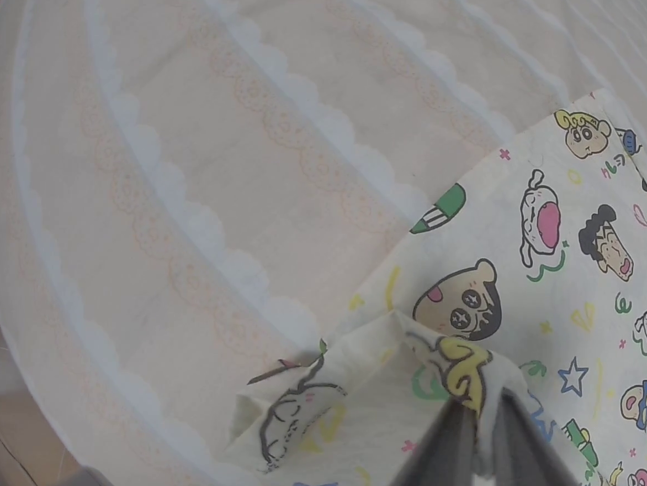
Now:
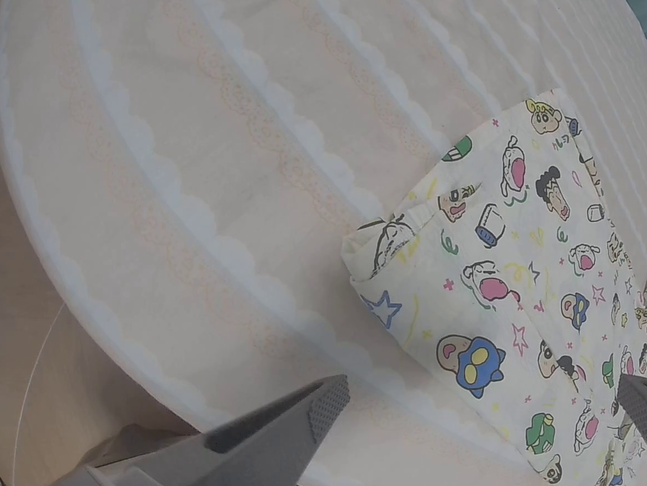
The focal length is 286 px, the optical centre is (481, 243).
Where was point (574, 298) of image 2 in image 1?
[641, 389]
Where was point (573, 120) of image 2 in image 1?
[628, 133]
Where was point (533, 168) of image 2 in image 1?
[573, 213]
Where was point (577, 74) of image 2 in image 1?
[625, 70]
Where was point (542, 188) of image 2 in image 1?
[589, 240]
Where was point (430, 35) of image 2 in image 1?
[395, 44]
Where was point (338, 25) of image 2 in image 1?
[255, 60]
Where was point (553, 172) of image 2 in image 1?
[605, 212]
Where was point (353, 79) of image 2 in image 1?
[269, 132]
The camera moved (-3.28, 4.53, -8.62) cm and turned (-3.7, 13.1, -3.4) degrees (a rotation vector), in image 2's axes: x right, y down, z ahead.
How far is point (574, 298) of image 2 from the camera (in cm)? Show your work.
Same point in image 1: (641, 389)
Lens distortion: too large to triangulate
Depth by eye: about 30.7 cm
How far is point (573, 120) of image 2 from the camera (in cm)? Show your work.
Same point in image 1: (628, 133)
Lens distortion: too large to triangulate
Depth by eye: about 30.2 cm
